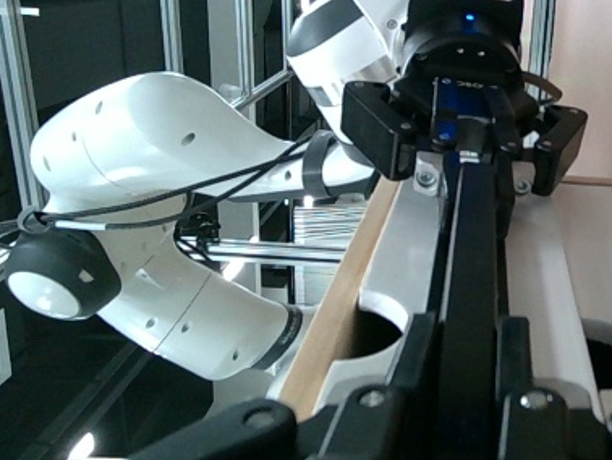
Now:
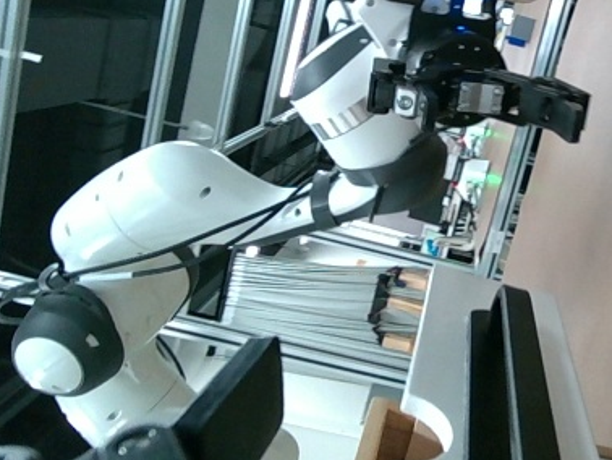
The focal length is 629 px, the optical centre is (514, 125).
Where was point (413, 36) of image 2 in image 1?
moved
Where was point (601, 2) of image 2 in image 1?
out of view
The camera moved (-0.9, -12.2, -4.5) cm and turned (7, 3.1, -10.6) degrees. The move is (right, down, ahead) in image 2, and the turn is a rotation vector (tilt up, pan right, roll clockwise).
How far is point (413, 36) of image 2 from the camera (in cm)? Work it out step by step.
In image 1: it moved, so can't triangulate
Estimated depth ≈ 42.9 cm
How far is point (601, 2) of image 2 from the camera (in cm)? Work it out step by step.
In image 1: out of view, so can't triangulate
Estimated depth ≈ 108.7 cm
